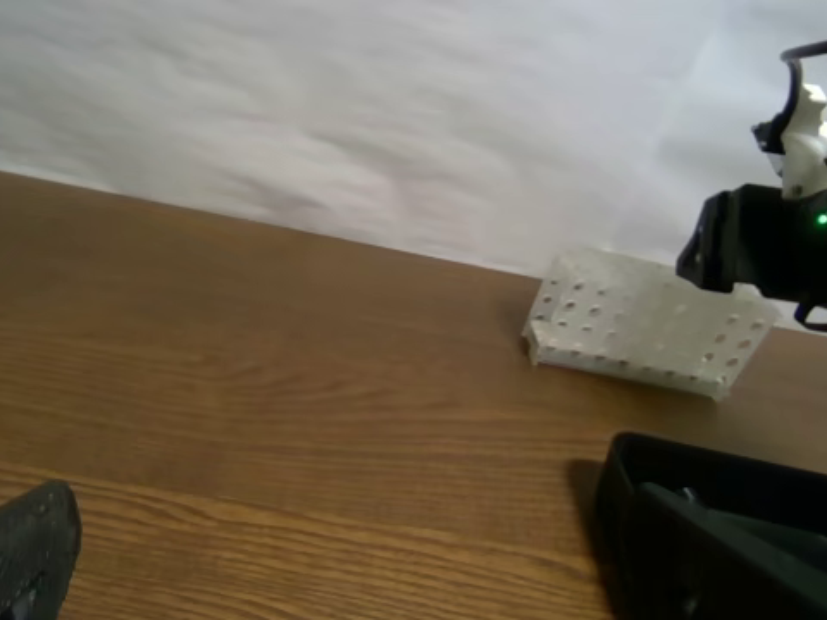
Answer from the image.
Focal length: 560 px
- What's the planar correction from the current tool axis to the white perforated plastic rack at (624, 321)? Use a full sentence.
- Aligning the claw with the white perforated plastic rack at (624, 321) in the gripper's own frame takes 20.8 cm to the right and 14.0 cm down.
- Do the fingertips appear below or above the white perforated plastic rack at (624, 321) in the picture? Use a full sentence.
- In the picture, the fingertips are below the white perforated plastic rack at (624, 321).
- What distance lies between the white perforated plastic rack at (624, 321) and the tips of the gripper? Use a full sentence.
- The white perforated plastic rack is located 43.3 cm from the end effector's fingertips.
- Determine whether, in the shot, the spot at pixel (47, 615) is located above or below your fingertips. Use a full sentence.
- The spot at pixel (47, 615) appears below the fingertips in the shot.
